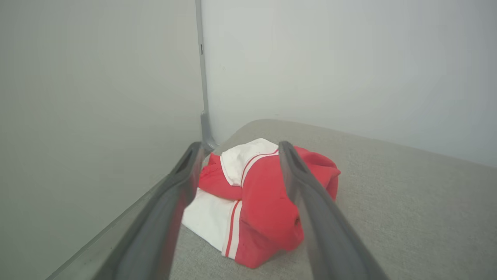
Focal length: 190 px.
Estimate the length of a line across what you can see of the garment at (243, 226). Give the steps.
Actual span ≈ 17.5 cm
Opposite edges: (220, 155), (256, 267)
Span in the image = √((256 - 220)² + (267 - 155)²) = 118 px
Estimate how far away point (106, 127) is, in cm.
50.3
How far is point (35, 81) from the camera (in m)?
0.351
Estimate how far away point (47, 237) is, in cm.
41.9
